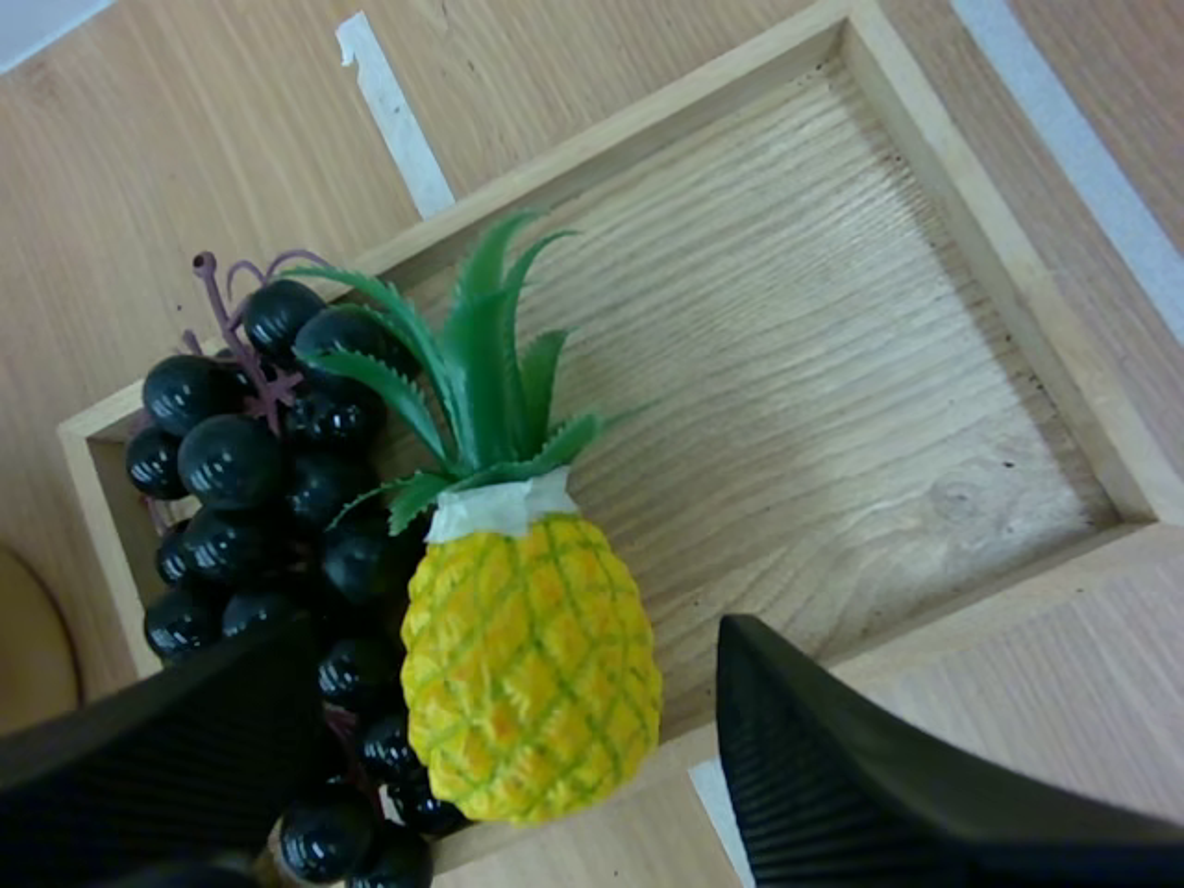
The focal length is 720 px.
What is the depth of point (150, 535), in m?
0.22
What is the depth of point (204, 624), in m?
0.17
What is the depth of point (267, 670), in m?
0.10
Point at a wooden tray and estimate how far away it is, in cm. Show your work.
Pixel: (890, 452)
Endpoints: (627, 110), (927, 657)
Apparent size = √((927 − 627)² + (657 − 110)²) = 624 px
Physical size ≈ 15.7 cm
Depth = focal length × physical size / apparent size = 720 × 15.7 / 624 = 18.1 cm
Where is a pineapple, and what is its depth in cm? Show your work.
Pixel: (531, 679)
Endpoints: (442, 330), (546, 820)
Apparent size = √((546 − 442)² + (820 − 330)²) = 501 px
Physical size ≈ 10.2 cm
Depth = focal length × physical size / apparent size = 720 × 10.2 / 501 = 14.7 cm
